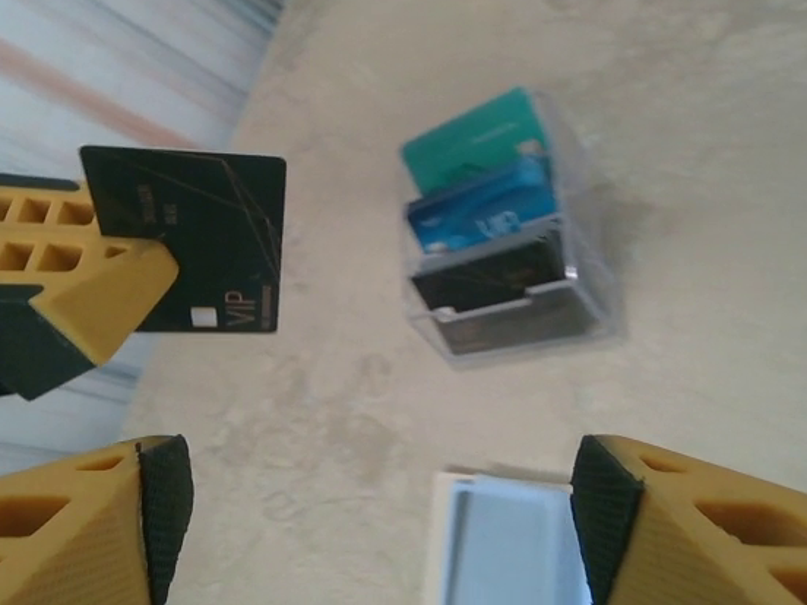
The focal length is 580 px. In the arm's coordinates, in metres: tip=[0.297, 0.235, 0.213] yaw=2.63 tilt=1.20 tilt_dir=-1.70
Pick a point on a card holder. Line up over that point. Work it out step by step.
Card holder: pixel (527, 316)
Spot straight below the gripper: (756, 557)
Offset right in the image ≈ -0.061 m
Offset up in the image ≈ 0.109 m
Image right, in the arm's axes = (cos(yaw), sin(yaw)) = (cos(2.63), sin(2.63)) = (-0.872, 0.490)
Image up, in the arm's axes = (-sin(yaw), cos(yaw)) = (-0.490, -0.872)
Move = offset right × image right + offset up × image up = -0.061 × (-0.872, 0.490) + 0.109 × (-0.490, -0.872) = (0.000, -0.125) m
Goal = tip + move = (0.297, 0.235) + (0.000, -0.125) = (0.297, 0.110) m
Distance to move = √(0.000² + (-0.125)²) = 0.125 m
Lined up to begin with (within 0.02 m)? 0.125 ≥ 0.02, so no
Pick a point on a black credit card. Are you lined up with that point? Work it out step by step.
Black credit card: pixel (199, 243)
Spot straight below the gripper: (756, 557)
Offset right in the image ≈ -0.075 m
Offset up in the image ≈ 0.077 m
Image right, in the arm's axes = (cos(yaw), sin(yaw)) = (cos(2.63), sin(2.63)) = (-0.872, 0.490)
Image up, in the arm's axes = (-sin(yaw), cos(yaw)) = (-0.490, -0.872)
Move = offset right × image right + offset up × image up = -0.075 × (-0.872, 0.490) + 0.077 × (-0.490, -0.872) = (0.028, -0.104) m
Goal = tip + move = (0.297, 0.235) + (0.028, -0.104) = (0.325, 0.131) m
Distance to move = √(0.028² + (-0.104)²) = 0.108 m
Lined up (within 0.02 m)? 0.108 ≥ 0.02, so no
